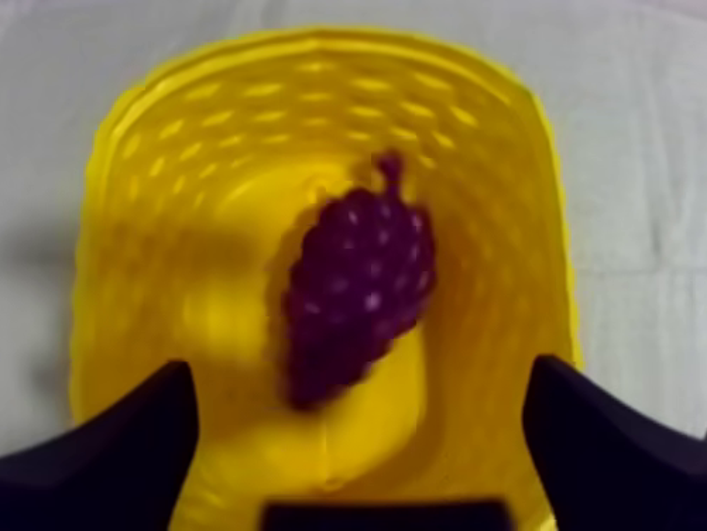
How long would a straight line from point 99,294 to the yellow basket located at 157,170 be in millimeters?
Answer: 77
Range to point 672,50 in millimeters?
Answer: 349
distance point 606,127 and point 316,483
(in millimeters)
Answer: 290
Please tell me the depth of point 549,197 as seen from the camera. (in millimeters)
Answer: 209
400 millimetres: is the yellow basket located at 157,170 farther than that from the camera? (Y/N)
Answer: N
I'd like to know which is nearer the camera: point 141,126 or point 606,127.
Answer: point 141,126
